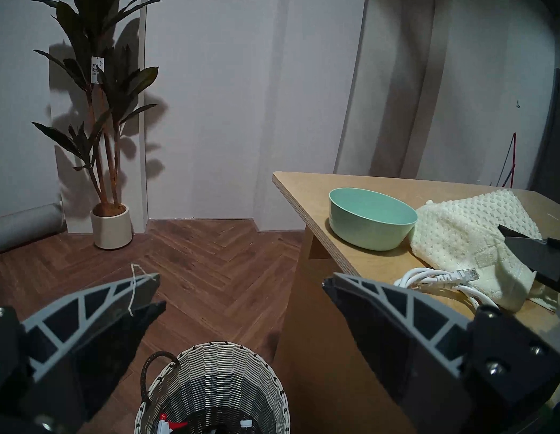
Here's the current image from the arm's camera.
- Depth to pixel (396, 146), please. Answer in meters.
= 2.182
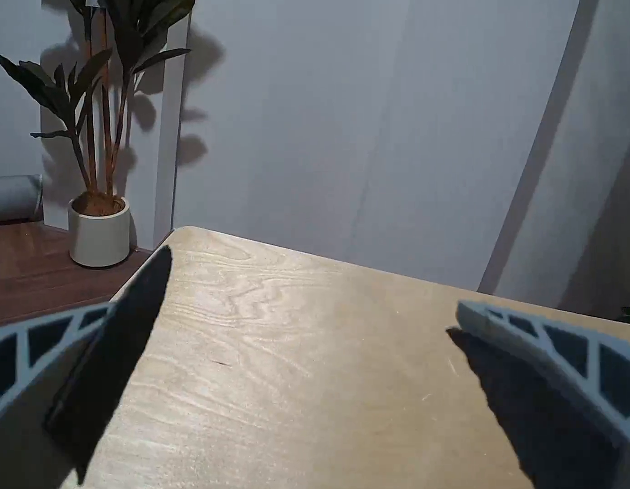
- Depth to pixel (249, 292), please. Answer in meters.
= 0.445
